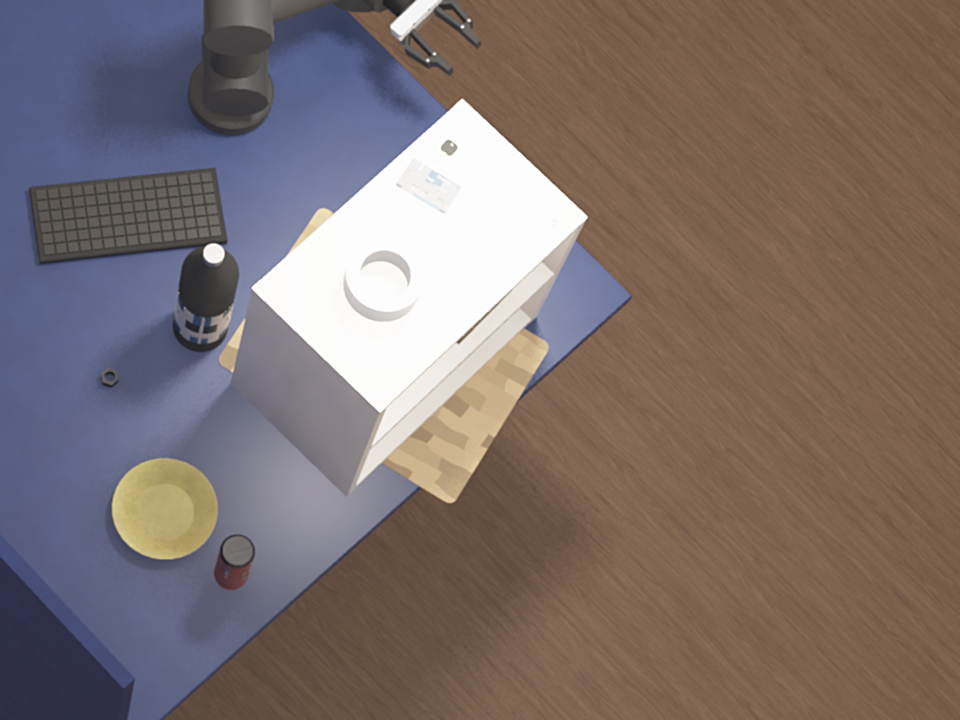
Judging from the image, how far is the bottle at (205, 298) from the can at (234, 562) (feet)? 1.3
Report the depth value at the key at (447, 149). Use feet. 13.4
For this image, determine the depth of the card at (428, 186). Use feet. 13.3
